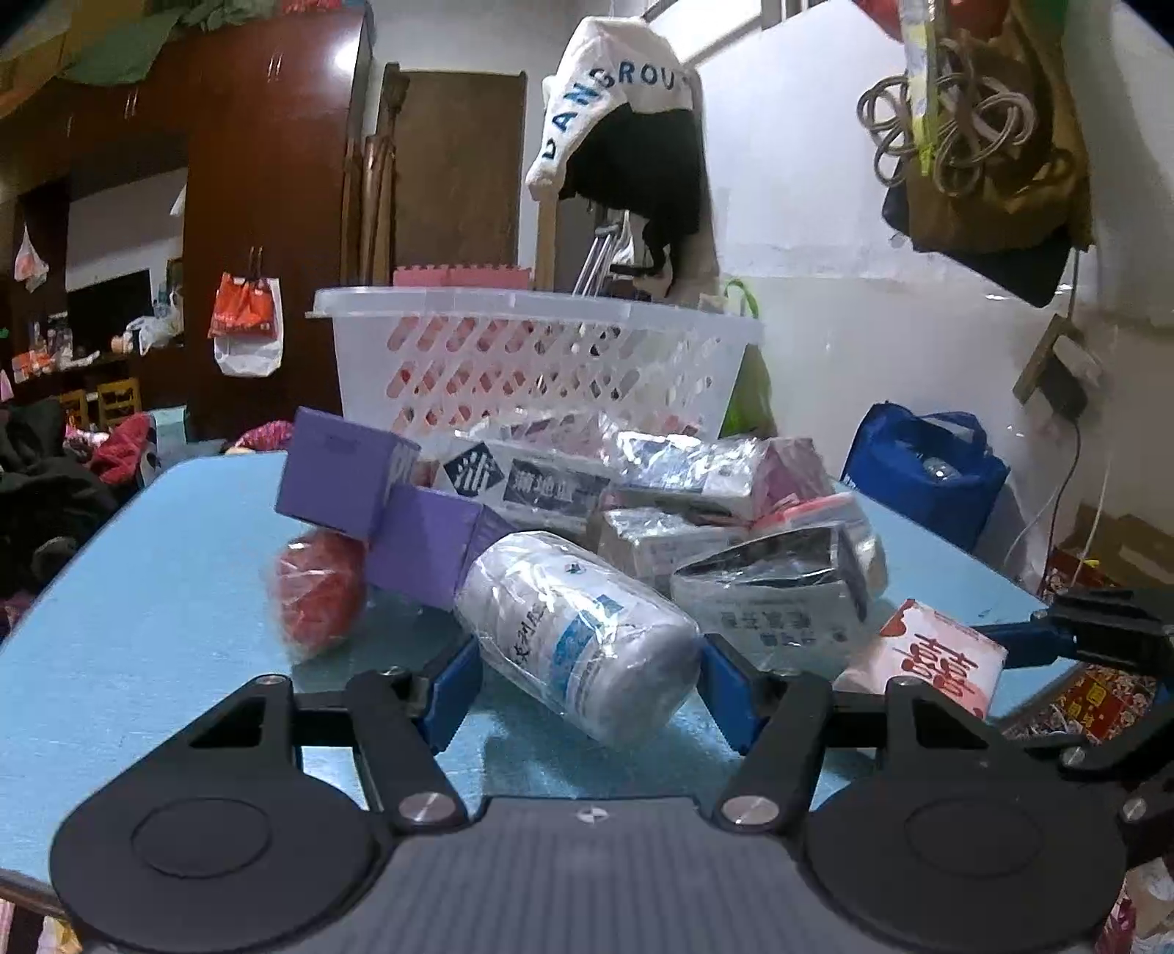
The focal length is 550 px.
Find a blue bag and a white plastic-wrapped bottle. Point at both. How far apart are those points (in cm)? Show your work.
Blue bag: at (924, 477), depth ≈ 61.8 cm
White plastic-wrapped bottle: at (580, 632), depth ≈ 13.6 cm
Difference across the image ≈ 45.2 cm
Depth difference = 61.8 - 13.6 = 48.2 cm
Distance = sqrt(difference across the image^2 + depth difference^2) = sqrt(45.2^2 + 48.2^2) = 66.1 cm
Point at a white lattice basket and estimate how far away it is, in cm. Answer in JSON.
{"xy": [543, 352], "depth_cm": 29.1}
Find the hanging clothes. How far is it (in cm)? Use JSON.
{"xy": [631, 139], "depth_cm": 114.4}
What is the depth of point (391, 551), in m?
0.179
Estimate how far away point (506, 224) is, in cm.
259.3
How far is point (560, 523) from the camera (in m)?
0.225
